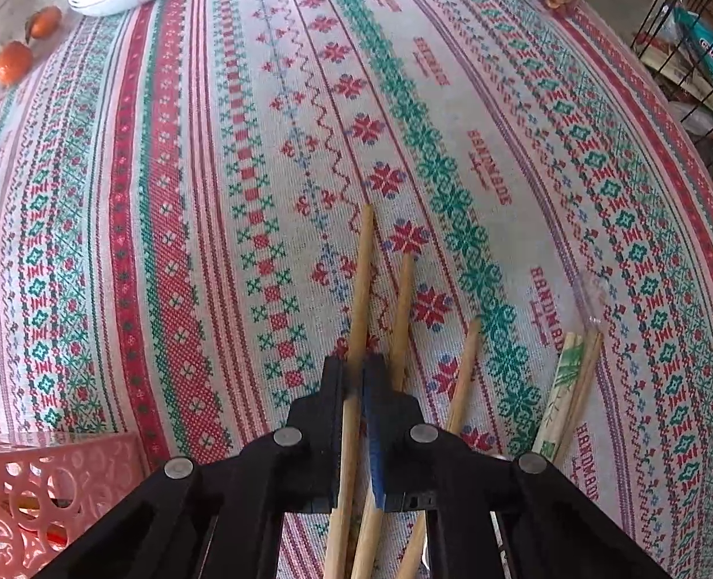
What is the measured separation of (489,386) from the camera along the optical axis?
0.13 meters

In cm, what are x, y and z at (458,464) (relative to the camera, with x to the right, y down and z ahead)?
(2.2, 3.7, 6.6)

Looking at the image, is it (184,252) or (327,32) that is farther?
(327,32)

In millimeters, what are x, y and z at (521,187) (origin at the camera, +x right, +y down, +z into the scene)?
(76, -46, 143)

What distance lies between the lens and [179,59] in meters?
0.16

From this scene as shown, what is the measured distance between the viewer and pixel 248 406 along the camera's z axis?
0.411ft

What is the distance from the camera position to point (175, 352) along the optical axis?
129 millimetres

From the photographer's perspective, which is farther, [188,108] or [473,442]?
[188,108]

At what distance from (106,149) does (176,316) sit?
11.3 cm

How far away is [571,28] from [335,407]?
0.30m

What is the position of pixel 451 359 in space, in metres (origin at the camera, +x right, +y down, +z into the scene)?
(0.036, 0.027, 0.128)

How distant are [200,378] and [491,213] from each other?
0.14m

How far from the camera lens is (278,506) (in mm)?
61

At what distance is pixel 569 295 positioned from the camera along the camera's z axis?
13.2cm

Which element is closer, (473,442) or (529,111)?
(473,442)

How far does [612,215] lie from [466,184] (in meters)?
0.08

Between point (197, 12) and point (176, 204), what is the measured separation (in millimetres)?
165

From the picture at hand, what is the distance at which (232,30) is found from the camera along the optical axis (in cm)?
16.7

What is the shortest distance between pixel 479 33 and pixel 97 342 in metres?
0.27

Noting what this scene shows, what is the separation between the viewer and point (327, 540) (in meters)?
0.11

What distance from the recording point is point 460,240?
13.8 cm
